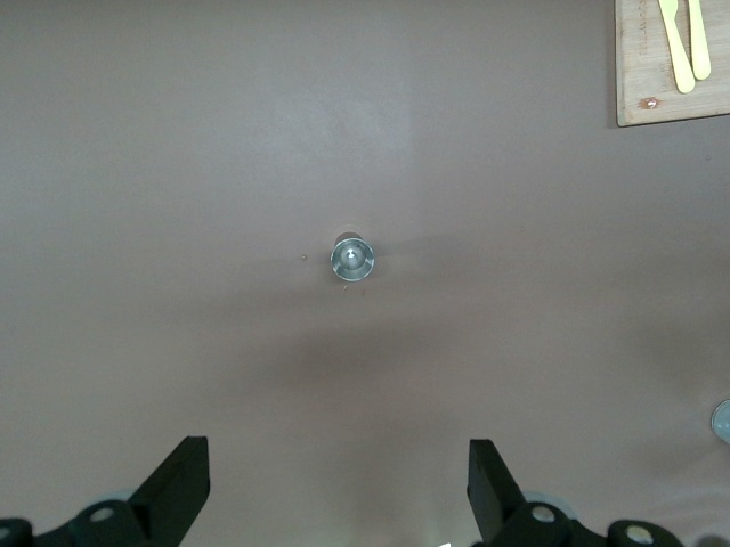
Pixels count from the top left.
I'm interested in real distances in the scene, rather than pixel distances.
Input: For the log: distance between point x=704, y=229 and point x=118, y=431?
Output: around 0.898 m
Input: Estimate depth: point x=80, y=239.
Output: around 0.575 m
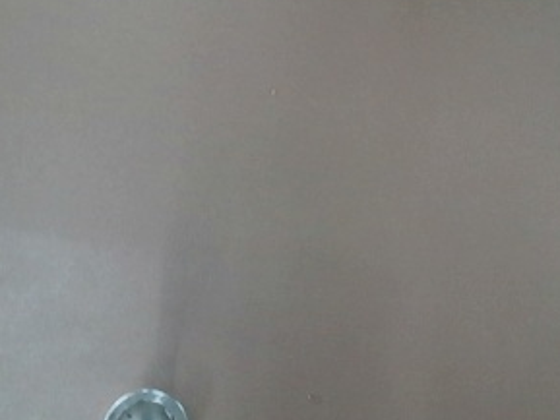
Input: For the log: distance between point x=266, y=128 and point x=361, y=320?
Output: around 0.166 m
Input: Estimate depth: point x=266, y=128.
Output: around 0.591 m
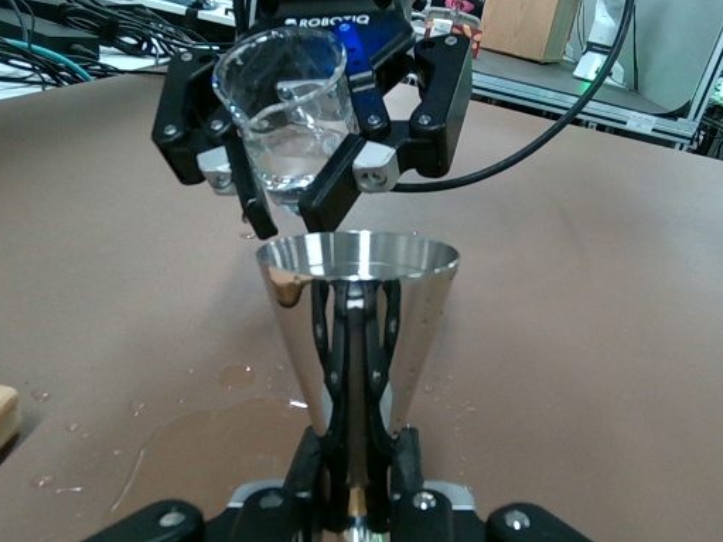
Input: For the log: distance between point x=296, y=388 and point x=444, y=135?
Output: around 0.134 m
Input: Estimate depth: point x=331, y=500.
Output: around 0.137 m
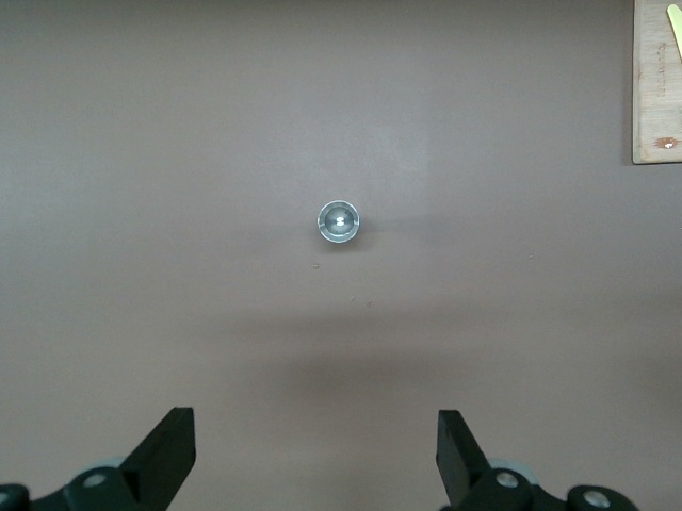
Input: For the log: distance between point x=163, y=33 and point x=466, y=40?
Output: around 0.415 m
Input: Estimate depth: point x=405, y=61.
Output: around 0.560 m
